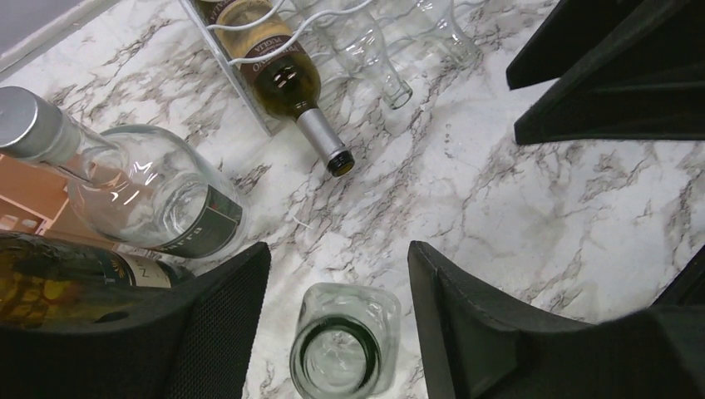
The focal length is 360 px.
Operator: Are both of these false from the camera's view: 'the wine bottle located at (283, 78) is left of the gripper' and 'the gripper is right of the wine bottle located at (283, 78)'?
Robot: no
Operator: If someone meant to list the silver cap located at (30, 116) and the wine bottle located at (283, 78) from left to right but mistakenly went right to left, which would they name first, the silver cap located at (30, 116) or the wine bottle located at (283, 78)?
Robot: the wine bottle
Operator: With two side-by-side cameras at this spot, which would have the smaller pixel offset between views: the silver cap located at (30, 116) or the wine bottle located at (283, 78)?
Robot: the wine bottle
